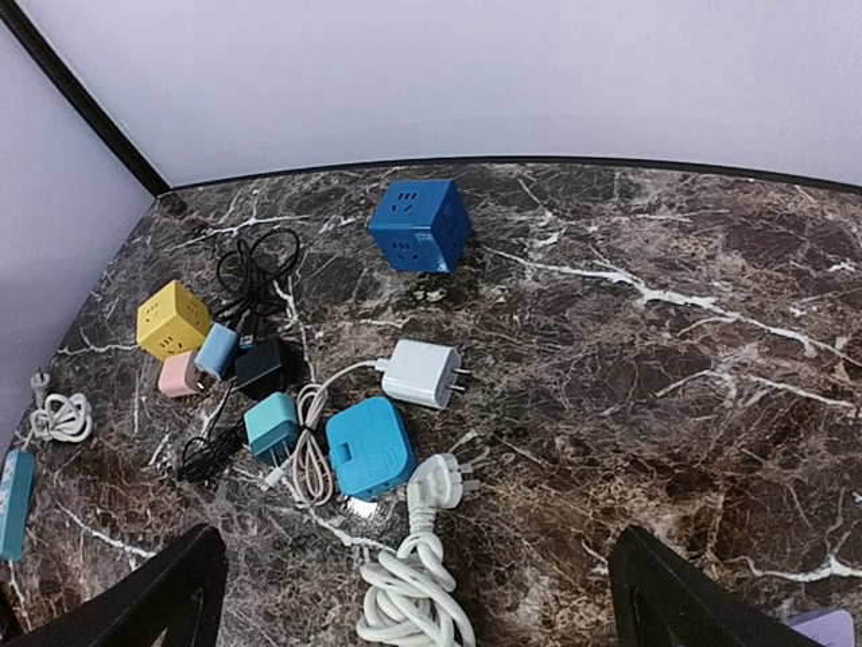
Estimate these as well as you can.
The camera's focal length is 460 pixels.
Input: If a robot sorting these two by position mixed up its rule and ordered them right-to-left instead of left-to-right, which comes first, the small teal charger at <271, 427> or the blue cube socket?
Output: The blue cube socket
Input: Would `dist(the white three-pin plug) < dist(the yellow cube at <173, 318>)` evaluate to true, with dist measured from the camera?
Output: Yes
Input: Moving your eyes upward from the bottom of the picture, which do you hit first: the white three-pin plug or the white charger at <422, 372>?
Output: The white three-pin plug
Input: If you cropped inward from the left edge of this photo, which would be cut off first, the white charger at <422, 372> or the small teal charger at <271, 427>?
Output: The small teal charger
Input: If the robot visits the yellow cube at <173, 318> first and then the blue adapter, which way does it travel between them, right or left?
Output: Right
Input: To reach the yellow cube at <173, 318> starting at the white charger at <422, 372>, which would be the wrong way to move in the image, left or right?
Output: Right
